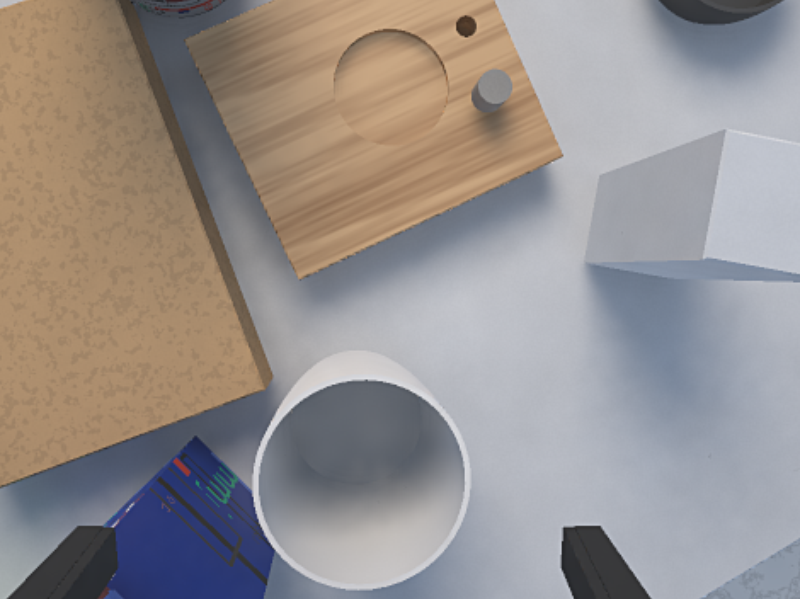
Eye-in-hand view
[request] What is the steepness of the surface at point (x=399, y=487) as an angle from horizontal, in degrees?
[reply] 86°
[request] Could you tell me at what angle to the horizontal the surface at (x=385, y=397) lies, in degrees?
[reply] 0°
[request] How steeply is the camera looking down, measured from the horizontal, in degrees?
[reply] 85°
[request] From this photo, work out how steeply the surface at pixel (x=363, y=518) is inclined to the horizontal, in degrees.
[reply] 87°
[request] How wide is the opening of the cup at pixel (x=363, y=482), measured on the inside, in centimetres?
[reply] 6 cm
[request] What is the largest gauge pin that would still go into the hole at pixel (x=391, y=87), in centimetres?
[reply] 4 cm
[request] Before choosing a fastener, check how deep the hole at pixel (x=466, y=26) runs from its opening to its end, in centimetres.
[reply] 1 cm
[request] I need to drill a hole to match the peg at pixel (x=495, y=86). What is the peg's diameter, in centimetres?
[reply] 1 cm
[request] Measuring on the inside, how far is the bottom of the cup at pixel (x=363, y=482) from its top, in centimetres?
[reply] 8 cm
